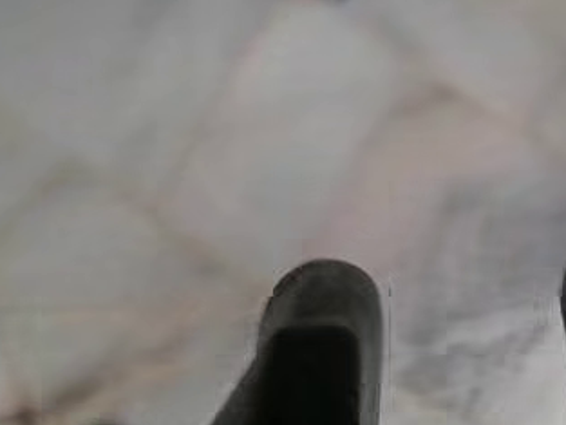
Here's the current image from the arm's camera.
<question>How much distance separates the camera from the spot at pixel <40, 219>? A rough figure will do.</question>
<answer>73 cm.</answer>
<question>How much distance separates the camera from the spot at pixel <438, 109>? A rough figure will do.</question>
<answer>67 cm.</answer>
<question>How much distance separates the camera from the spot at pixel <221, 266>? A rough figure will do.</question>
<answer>68 cm.</answer>
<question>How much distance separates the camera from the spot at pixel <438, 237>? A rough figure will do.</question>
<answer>65 cm.</answer>
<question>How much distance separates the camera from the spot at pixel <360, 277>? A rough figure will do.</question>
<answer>10 cm.</answer>
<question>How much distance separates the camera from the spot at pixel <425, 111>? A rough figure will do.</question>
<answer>68 cm.</answer>
